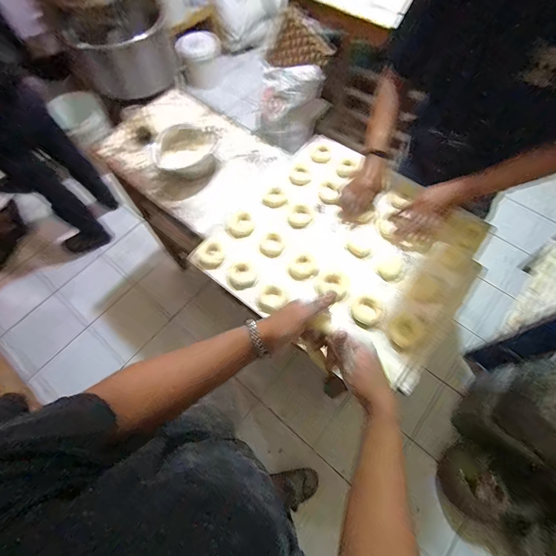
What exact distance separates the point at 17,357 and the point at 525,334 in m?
2.483

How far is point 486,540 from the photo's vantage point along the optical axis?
4.039ft

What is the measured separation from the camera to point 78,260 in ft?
6.433

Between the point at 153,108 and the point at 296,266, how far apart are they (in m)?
0.866

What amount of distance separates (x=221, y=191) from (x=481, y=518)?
1.541m

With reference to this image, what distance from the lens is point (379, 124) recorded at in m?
0.815

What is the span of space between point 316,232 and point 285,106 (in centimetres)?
125.5

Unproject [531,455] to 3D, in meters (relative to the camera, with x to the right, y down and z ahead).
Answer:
(0.883, 0.621, 1.093)

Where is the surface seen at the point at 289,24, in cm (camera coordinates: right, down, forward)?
(6.3, -134.1, 166.0)

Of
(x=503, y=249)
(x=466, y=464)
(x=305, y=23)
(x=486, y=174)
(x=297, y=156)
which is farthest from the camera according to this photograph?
(x=503, y=249)

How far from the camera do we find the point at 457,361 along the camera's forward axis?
1.500m

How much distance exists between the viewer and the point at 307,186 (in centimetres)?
91.1

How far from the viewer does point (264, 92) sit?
178.5 centimetres

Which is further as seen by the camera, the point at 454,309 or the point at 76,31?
the point at 76,31

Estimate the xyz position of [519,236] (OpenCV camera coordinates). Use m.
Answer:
(1.411, -0.244, 1.831)

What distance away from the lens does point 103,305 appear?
176.2cm

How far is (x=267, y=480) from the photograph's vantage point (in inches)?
16.93

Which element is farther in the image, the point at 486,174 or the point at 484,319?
the point at 484,319

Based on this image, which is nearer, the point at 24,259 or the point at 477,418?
the point at 477,418

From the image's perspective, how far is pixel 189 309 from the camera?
1.774m

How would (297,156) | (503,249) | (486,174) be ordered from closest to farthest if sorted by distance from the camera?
(486,174) → (297,156) → (503,249)

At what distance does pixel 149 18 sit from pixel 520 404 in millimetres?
2521

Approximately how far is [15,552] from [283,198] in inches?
31.82
